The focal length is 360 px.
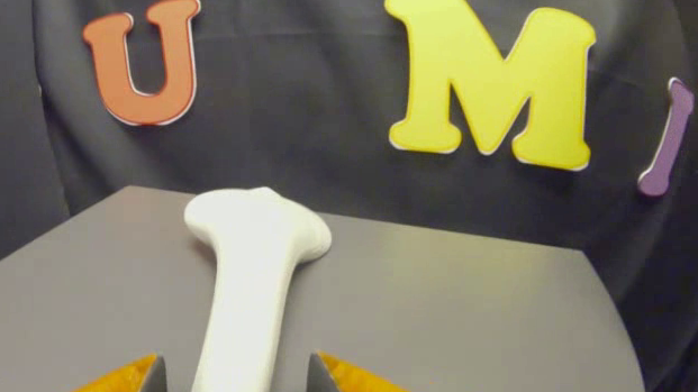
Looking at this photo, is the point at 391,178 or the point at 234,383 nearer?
the point at 234,383

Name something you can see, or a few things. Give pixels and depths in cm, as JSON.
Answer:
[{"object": "grey table", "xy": [468, 326], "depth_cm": 22.2}, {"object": "white garment steamer", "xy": [239, 337], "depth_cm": 14.7}]

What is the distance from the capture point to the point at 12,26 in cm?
42.8

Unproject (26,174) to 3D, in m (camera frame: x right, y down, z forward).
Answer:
(-0.680, -0.071, 0.550)

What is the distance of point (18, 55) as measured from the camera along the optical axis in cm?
46.8

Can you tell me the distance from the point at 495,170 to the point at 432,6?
1.039ft

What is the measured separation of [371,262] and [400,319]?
0.072 m

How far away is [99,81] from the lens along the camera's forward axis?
1.828 ft

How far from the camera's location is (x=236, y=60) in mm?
548

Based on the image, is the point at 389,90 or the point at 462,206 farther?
the point at 462,206

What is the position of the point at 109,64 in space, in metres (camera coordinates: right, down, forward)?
(-0.435, -0.309, 0.543)

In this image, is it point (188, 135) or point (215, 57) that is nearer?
point (215, 57)

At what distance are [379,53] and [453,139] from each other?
19.3cm

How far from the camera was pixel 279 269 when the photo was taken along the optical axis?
0.652ft

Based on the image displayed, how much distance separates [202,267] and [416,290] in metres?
0.160

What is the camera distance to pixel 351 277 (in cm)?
26.5

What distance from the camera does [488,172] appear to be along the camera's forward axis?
58.9 centimetres

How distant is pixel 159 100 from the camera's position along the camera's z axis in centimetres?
57.5
